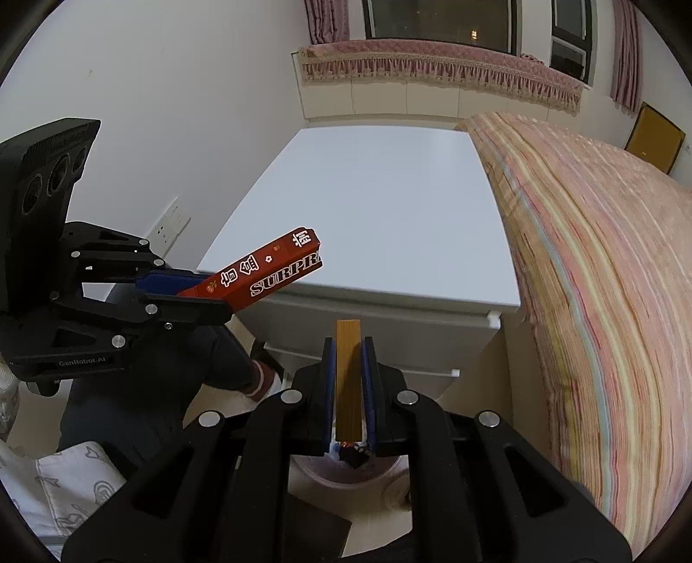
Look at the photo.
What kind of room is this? It looks like a bedroom or similar room in a home.
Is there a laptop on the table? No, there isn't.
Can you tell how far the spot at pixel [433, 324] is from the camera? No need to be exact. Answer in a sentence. By my estimate, the spot at pixel [433, 324] is 10 in from the camera.
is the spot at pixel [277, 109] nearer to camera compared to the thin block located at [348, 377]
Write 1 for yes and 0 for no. 0
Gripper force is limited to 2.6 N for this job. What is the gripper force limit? The gripper force limit is 2.6 N.
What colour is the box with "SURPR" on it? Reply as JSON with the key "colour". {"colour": "red"}
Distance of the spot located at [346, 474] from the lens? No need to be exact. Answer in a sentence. The distance between the lens and the spot located at [346, 474] is 18 in.
